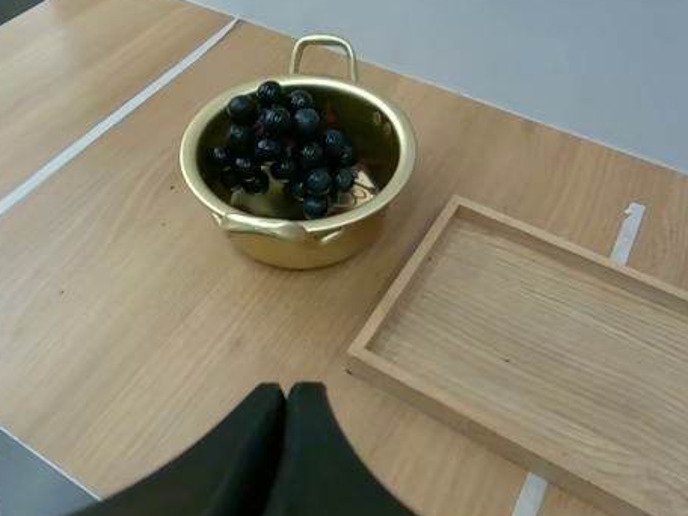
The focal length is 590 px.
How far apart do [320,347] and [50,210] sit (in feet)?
0.828

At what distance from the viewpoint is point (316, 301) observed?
0.418 metres

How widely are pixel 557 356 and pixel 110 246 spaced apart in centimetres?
33.3

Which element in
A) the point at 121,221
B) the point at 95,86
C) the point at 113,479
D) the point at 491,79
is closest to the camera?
the point at 113,479

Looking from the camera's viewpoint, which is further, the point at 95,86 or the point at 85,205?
the point at 95,86

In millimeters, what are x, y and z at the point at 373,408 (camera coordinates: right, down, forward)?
(19, 94, 367)

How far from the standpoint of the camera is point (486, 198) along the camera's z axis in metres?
0.478

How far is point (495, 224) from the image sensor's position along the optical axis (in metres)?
0.434

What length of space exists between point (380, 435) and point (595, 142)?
0.336m

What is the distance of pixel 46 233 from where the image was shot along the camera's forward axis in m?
0.456

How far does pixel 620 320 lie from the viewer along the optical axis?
1.296 ft

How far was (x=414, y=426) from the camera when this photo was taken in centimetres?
36.0

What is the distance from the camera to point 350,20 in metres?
0.568

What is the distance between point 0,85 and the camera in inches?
22.59

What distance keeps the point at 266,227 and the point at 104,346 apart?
143mm

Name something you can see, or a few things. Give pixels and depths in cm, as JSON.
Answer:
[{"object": "wooden tray", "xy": [593, 364], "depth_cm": 37.5}, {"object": "gold pot", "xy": [297, 248], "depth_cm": 39.1}]

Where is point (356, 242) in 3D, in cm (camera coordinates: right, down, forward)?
(0.9, -1.1, 41.8)

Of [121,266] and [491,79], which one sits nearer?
[121,266]
